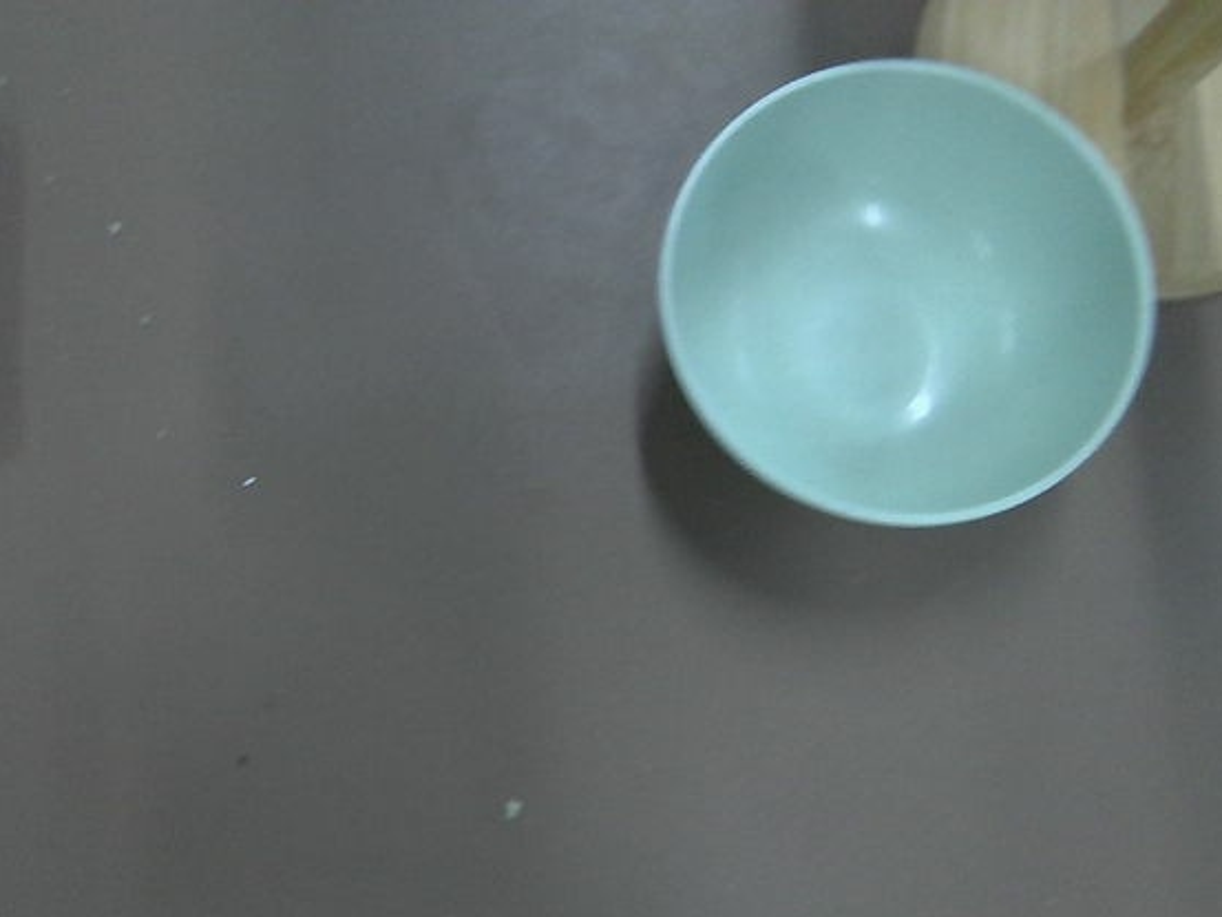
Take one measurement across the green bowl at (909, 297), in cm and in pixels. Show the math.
Physical span: about 13.4 cm
Edge pixels: (666, 245), (1149, 341)
Span in the image = sqrt((1149 - 666)^2 + (341 - 245)^2) = 492 px
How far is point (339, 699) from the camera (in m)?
0.336
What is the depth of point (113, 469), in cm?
34.7
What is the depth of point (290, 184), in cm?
35.3
